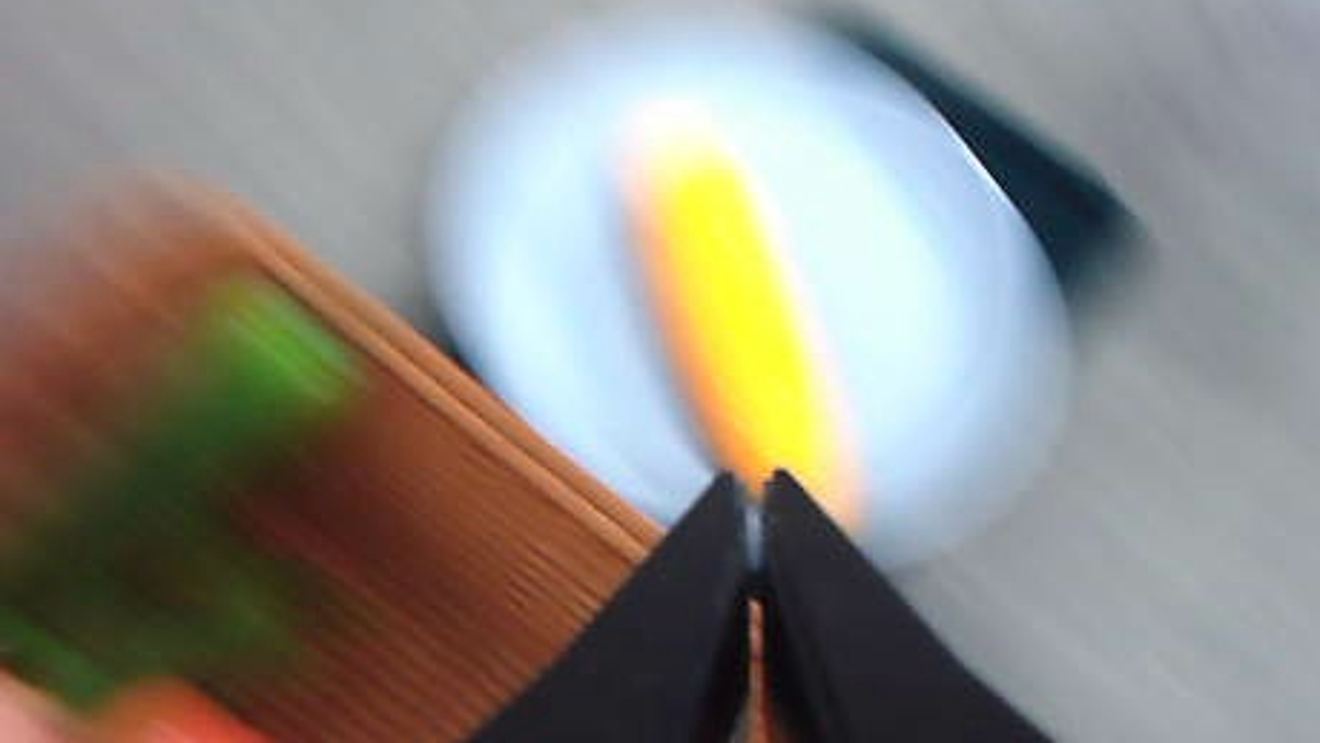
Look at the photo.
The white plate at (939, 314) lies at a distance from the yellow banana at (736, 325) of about 8 centimeters.
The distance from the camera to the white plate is 47 centimeters.
